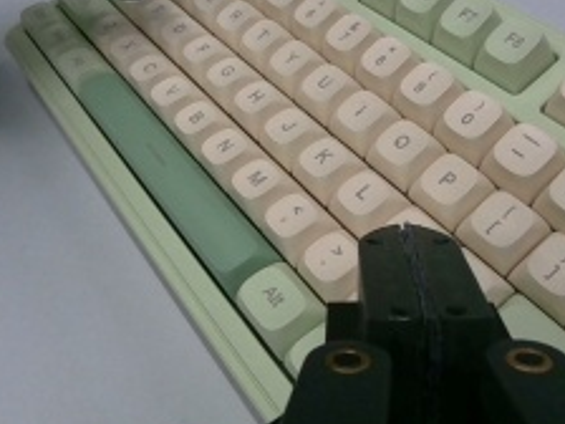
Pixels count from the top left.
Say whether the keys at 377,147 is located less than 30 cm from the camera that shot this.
Yes.
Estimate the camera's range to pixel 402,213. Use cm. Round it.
It's about 14 cm away.
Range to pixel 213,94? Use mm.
Estimated at 200 mm.
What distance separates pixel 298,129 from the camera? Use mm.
Its depth is about 173 mm.
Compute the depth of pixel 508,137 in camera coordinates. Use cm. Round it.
It's roughly 14 cm from the lens.
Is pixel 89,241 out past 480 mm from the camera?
No.
